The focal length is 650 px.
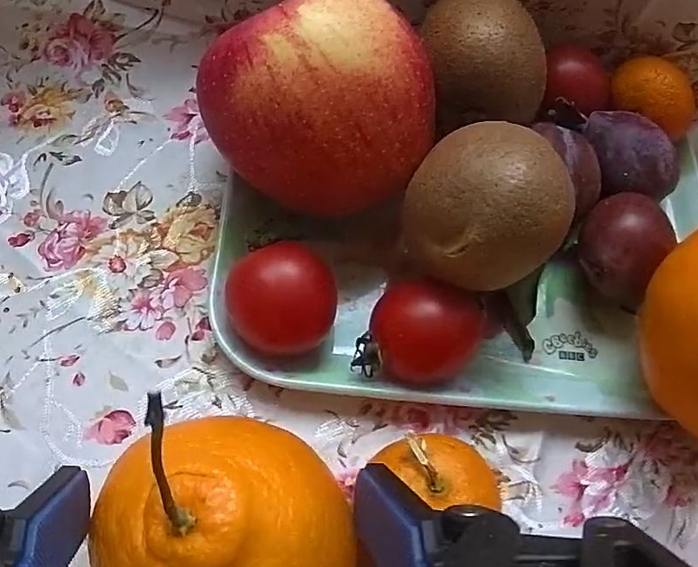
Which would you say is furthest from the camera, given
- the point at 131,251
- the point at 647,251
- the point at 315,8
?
the point at 131,251

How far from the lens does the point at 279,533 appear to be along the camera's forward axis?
0.408 ft

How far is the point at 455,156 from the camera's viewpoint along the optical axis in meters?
0.175

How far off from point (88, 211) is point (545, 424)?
179mm

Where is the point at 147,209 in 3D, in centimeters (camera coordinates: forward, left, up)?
(22.9, 7.3, 2.8)

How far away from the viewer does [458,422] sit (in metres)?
0.200

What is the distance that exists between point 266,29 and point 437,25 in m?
0.068

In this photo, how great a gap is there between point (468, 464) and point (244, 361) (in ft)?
0.242

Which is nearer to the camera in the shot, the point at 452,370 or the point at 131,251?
the point at 452,370

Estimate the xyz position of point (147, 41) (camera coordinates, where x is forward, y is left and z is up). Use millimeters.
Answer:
(247, 80, 103)

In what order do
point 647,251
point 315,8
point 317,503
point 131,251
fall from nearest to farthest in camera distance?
point 317,503 → point 315,8 → point 647,251 → point 131,251

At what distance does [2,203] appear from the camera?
22.7 cm

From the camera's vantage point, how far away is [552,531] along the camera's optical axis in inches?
7.33

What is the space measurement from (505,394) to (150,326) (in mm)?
118

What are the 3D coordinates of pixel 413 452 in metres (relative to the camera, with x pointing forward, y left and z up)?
(0.168, -0.018, -0.044)

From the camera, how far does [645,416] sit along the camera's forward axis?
195 mm

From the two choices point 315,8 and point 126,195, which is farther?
point 126,195

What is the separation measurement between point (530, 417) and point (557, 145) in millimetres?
90

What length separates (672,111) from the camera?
0.742 feet

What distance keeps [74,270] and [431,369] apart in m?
0.129

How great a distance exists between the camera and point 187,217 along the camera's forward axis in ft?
0.750

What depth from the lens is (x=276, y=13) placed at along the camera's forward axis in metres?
0.175
